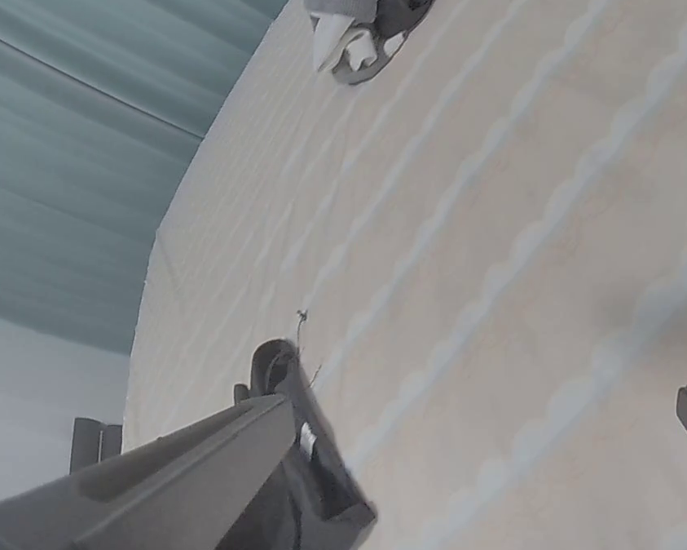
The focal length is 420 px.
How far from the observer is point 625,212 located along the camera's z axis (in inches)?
6.27

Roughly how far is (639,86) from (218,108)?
5.938 ft

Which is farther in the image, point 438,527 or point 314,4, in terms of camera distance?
point 314,4

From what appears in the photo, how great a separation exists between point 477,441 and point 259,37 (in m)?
1.700

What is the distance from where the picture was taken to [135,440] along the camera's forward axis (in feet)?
3.285

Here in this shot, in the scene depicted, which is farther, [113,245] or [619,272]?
[113,245]

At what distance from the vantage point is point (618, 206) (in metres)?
0.163

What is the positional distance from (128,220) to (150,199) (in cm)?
17.8

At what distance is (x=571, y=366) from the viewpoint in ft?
0.559

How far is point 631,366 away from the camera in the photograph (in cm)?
14.6

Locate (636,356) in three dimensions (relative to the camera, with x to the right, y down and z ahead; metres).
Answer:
(0.114, 0.038, 0.145)

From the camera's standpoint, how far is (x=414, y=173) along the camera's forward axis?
1.028ft

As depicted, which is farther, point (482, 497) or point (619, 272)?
point (482, 497)

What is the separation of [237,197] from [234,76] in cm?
112.9

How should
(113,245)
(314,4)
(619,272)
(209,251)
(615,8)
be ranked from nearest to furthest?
(619,272) < (615,8) < (314,4) < (209,251) < (113,245)

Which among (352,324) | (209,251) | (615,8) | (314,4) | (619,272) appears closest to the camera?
(619,272)

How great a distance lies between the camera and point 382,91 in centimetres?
39.8

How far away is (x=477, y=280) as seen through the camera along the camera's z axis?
23.3cm

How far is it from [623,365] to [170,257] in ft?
4.030

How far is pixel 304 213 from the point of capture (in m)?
0.471

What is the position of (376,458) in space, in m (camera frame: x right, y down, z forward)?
(0.017, 0.119, 0.275)

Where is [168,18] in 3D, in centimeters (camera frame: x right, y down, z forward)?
(-71.8, -90.7, 142.7)

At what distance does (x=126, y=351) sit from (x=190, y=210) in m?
1.943
